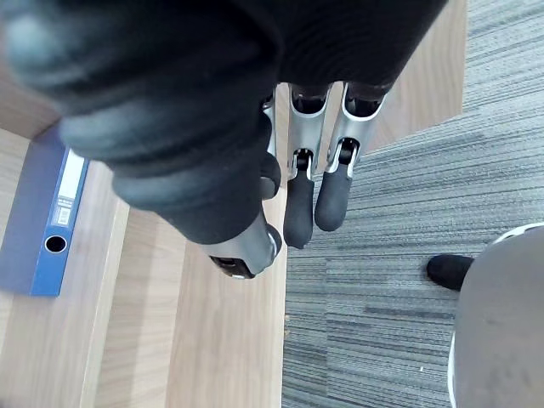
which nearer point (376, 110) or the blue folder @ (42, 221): Point (376, 110).
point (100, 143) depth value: 46 millimetres.
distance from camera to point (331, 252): 643 millimetres.
